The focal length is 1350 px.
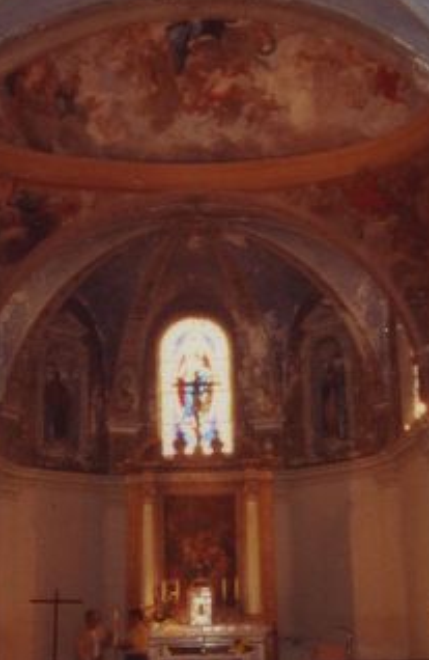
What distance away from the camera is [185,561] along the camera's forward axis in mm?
27110

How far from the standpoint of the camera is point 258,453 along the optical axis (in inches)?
1079

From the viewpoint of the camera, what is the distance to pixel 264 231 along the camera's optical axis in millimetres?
24747

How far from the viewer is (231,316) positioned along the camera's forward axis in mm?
27753

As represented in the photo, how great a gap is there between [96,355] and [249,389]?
3198 millimetres

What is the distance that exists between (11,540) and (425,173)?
10.2m

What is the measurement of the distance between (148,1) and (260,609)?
14.1 metres

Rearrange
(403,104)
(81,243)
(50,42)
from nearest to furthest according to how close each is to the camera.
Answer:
1. (50,42)
2. (403,104)
3. (81,243)

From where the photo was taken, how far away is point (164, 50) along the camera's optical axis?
2090 centimetres

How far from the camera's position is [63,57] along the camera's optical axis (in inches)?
812

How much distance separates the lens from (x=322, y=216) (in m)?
21.6

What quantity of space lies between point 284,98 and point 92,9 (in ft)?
20.6

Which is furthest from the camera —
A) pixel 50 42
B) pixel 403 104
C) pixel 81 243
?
pixel 81 243

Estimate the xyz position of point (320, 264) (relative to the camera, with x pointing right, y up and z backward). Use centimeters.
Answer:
(195, 121, -2494)

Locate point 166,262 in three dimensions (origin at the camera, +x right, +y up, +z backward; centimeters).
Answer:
(-94, 133, -2654)

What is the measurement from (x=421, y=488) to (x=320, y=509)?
4280 mm

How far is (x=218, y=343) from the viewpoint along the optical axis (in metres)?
28.1

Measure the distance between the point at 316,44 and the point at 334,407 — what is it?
8625mm

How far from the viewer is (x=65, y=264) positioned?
2476 cm

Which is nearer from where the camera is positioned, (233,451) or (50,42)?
(50,42)

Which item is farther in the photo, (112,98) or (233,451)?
(233,451)

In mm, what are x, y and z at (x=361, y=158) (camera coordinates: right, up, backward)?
(2305, 2674, -21005)

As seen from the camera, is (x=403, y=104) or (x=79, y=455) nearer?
(x=403, y=104)
